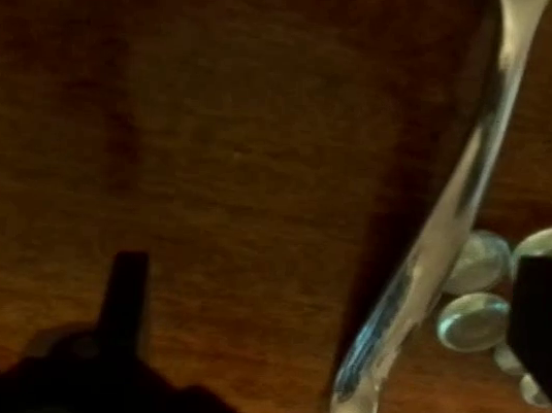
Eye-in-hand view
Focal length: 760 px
The estimated depth of the silver spoon at <493, 118> from the camera is 17 cm.
The vector from the silver spoon at <493, 118> to point <322, 228> has a length of 5 cm.
In this photo, of point <403, 331> and point <248, 45>, the more distant one is point <403, 331>.
The depth of point <322, 228> is 19 cm.
The camera sees point <88, 87> at a depth of 15 cm.
The distance between the lens and point <407, 132> is 17 cm.
The camera is separated from point <467, 76> by 16 cm.
